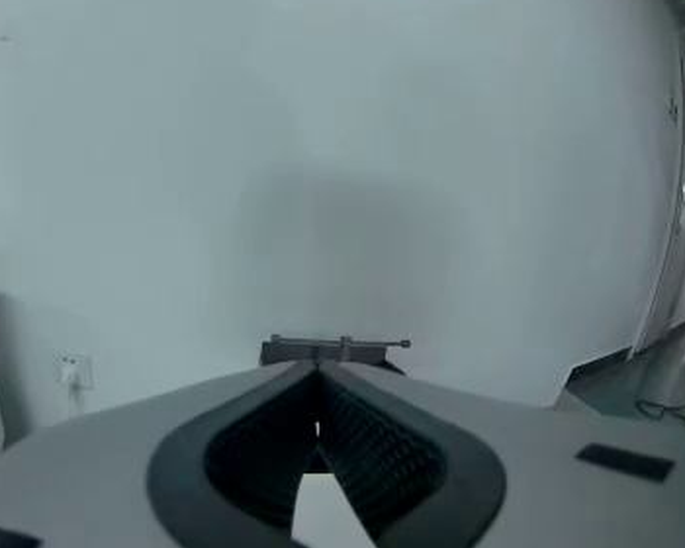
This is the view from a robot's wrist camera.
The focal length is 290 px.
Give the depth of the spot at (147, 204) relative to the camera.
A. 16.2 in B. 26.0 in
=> A. 16.2 in
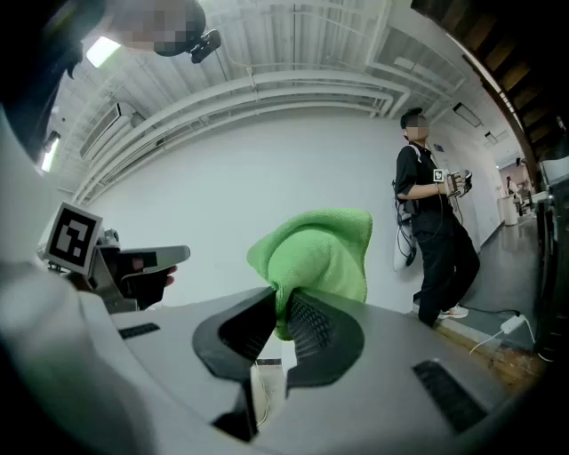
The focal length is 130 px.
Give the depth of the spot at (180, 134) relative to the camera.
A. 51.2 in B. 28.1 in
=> A. 51.2 in
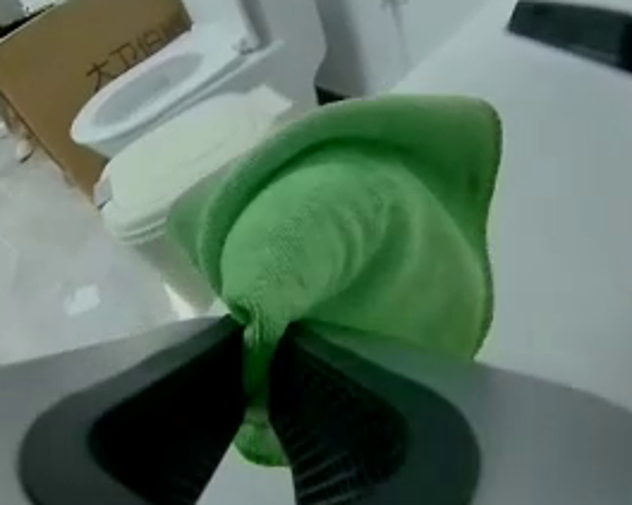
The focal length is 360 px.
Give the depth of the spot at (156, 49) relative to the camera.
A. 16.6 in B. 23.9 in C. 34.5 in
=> C. 34.5 in
